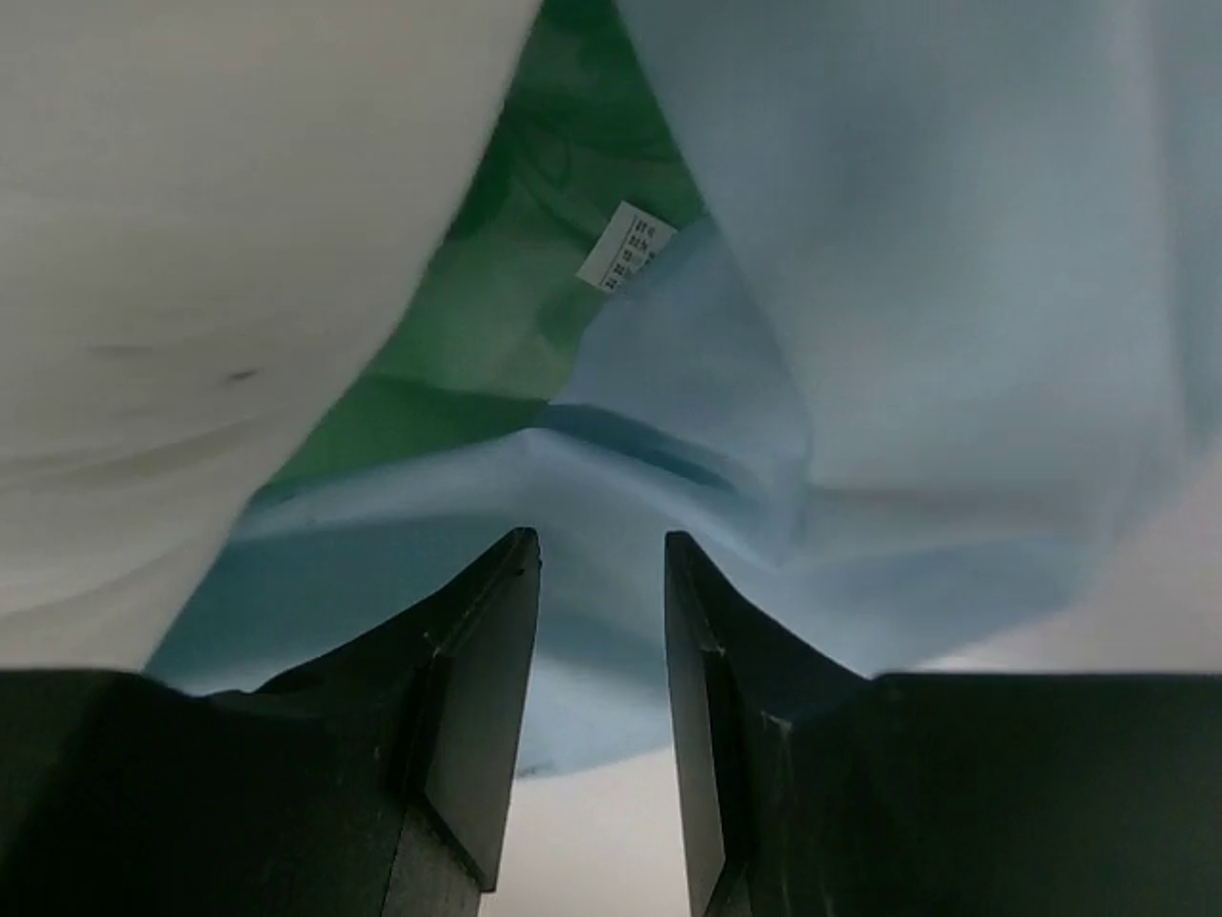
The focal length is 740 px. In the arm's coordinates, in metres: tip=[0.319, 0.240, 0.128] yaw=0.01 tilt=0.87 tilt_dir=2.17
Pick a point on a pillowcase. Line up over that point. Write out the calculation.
Pillowcase: pixel (917, 285)
Spot straight below the gripper: (794, 463)
Error right in the picture ≈ 0.038 m
Error up in the picture ≈ 0.055 m
Picture right, in the arm's axes = (cos(yaw), sin(yaw)) = (cos(0.01), sin(0.01)) = (1.000, 0.010)
Picture up, in the arm's axes = (-sin(yaw), cos(yaw)) = (-0.010, 1.000)
Move = error right × picture right + error up × picture up = 0.038 × (1.000, 0.010) + 0.055 × (-0.010, 1.000) = (0.037, 0.055) m
Goal = tip + move = (0.319, 0.240) + (0.037, 0.055) = (0.356, 0.295) m
Length of the move = √(0.037² + 0.055²) = 0.066 m
Already lined up (within 0.02 m)? 0.066 ≥ 0.02, so no
